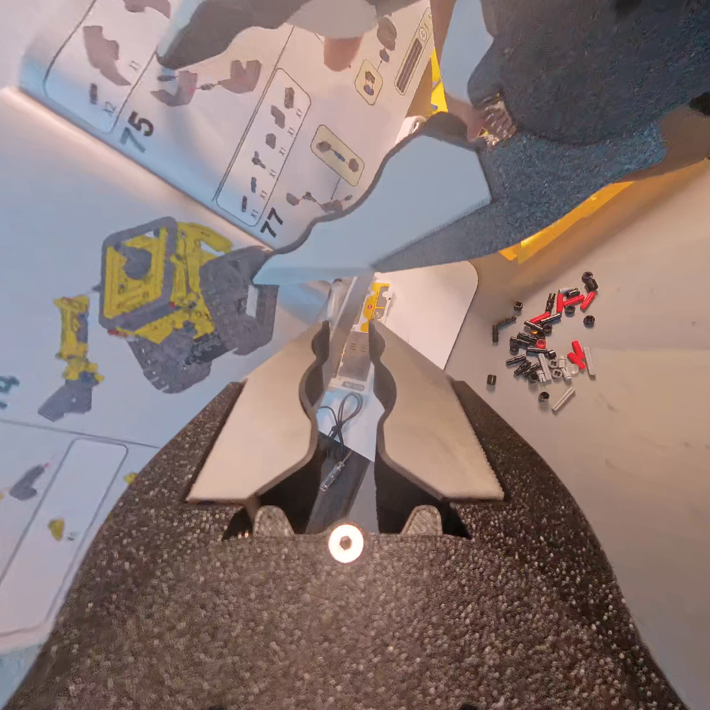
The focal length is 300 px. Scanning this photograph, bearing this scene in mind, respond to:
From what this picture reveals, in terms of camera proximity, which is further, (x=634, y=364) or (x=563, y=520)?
(x=634, y=364)

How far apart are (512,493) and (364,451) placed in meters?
0.249

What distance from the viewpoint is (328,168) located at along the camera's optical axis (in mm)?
150

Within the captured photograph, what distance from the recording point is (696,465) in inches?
8.11

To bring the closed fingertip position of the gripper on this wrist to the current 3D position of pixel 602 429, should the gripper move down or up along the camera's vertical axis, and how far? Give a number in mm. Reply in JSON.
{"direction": "down", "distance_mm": 73}

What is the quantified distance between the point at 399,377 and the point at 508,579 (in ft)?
0.193

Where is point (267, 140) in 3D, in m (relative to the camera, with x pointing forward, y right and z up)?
(0.132, -0.039, 0.095)

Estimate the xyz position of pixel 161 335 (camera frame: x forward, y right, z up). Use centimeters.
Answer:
(11.7, -7.6, 0.8)

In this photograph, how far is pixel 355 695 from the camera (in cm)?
3.7

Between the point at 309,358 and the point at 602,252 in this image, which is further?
the point at 602,252

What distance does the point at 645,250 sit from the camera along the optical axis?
0.249 metres

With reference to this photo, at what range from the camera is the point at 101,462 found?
113 mm

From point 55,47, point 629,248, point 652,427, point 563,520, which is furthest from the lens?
point 629,248

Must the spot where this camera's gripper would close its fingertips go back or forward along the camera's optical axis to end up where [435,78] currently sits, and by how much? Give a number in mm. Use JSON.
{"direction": "forward", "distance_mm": 114}

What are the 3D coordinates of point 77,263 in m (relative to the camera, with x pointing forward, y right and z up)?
(0.100, -0.093, 0.031)

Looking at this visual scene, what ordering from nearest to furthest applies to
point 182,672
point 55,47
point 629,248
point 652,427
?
point 182,672, point 55,47, point 652,427, point 629,248

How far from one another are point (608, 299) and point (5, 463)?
14.64 inches

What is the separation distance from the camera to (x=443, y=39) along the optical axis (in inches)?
4.16

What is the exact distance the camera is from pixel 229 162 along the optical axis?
0.125 m

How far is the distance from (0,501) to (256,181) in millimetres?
150

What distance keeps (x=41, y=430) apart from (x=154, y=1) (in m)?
0.155

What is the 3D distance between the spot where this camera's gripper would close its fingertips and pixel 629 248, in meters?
0.266

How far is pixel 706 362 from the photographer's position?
21.7 cm

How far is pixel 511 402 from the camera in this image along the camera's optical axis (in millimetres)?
263

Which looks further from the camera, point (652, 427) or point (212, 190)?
point (652, 427)

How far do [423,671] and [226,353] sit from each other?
0.121m

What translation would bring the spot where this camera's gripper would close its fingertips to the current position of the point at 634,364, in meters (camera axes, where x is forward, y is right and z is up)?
(0.081, 0.219, -0.022)
